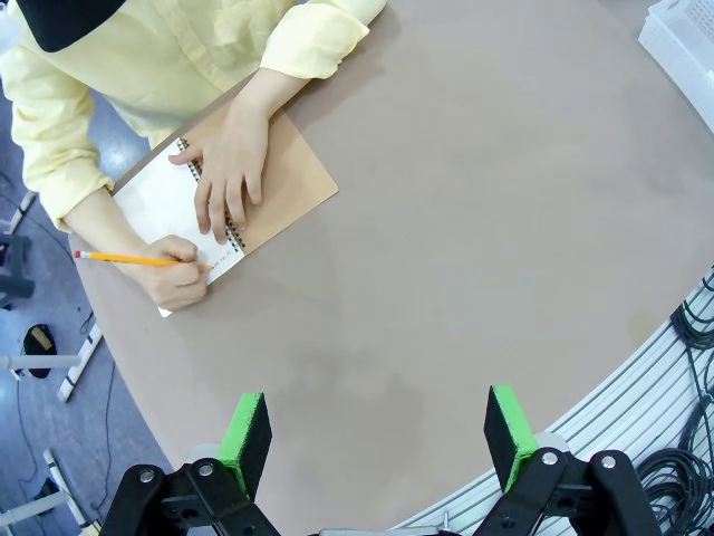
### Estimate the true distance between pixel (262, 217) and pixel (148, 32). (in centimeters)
roughly 30.9 centimeters

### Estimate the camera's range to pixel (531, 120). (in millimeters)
Looks like 451 millimeters.

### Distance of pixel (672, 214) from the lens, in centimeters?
Depth: 41.0 centimeters.

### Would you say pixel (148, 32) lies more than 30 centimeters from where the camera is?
yes

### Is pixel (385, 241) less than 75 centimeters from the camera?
yes

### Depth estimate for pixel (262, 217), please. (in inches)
It's roughly 19.0 inches from the lens.

